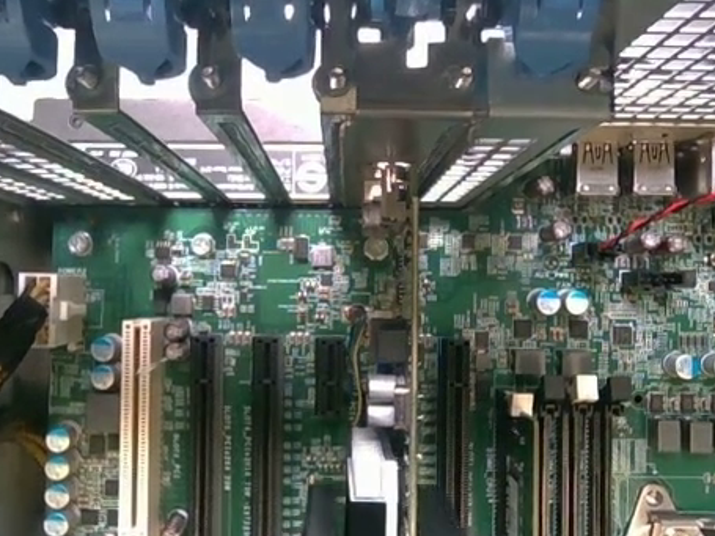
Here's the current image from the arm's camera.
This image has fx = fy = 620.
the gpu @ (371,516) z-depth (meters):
0.12
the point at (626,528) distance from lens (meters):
0.21
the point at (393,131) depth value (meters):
0.11
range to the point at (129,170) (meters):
0.16
